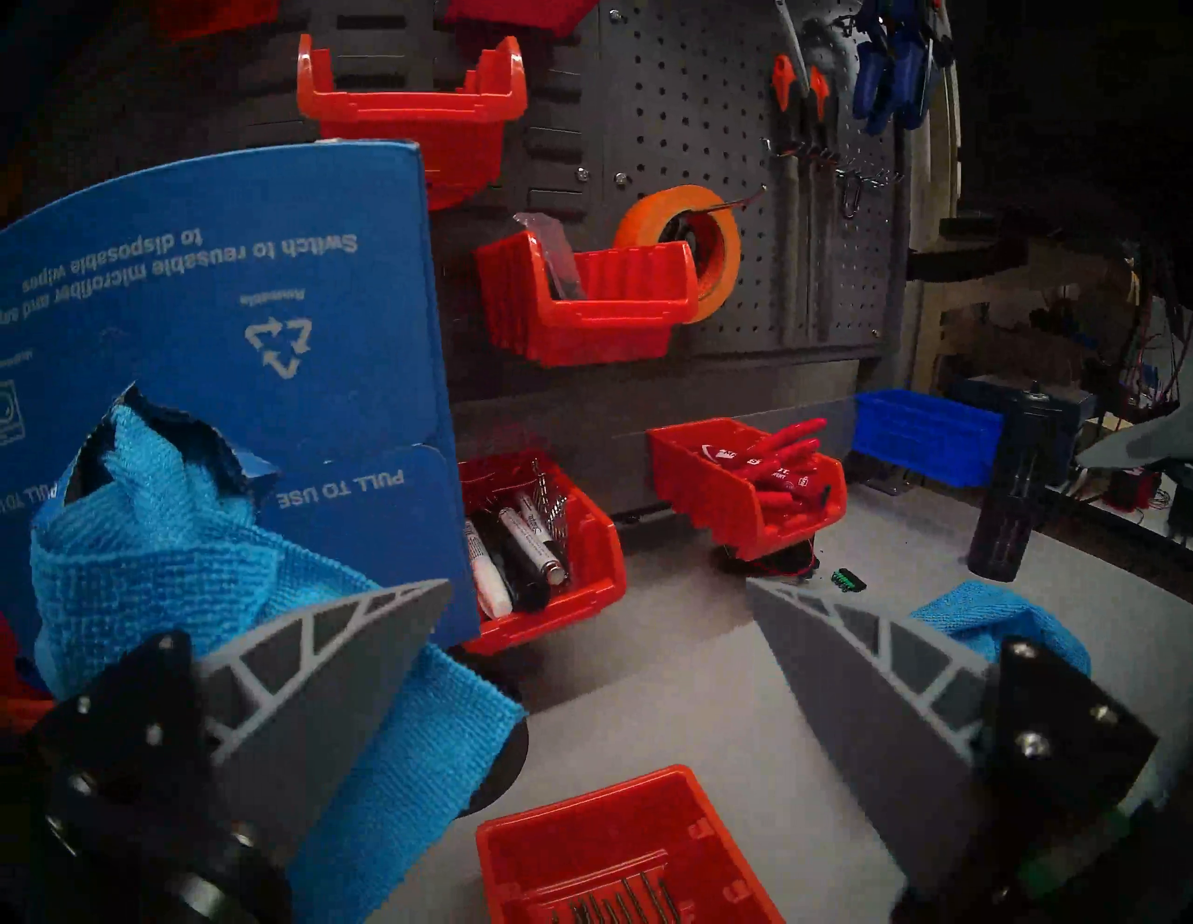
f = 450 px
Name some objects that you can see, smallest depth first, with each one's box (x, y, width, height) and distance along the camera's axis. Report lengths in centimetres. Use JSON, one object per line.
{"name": "blue cardboard box", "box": [0, 142, 478, 511], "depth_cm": 11.3}
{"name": "red plastic bin", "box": [476, 766, 307, 158], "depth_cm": 19.4}
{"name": "red plastic bin", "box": [297, 34, 230, 177], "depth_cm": 19.6}
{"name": "blue microfiber cloth", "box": [911, 580, 180, 96], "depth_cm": 22.9}
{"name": "red plastic bin", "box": [459, 450, 167, 205], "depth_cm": 29.1}
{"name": "red plastic bin", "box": [475, 231, 223, 136], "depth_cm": 31.6}
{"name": "red plastic bin", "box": [647, 418, 200, 143], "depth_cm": 36.9}
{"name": "orange tape roll", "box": [613, 185, 128, 138], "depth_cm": 39.3}
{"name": "blue plastic bin", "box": [852, 389, 151, 99], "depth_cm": 47.7}

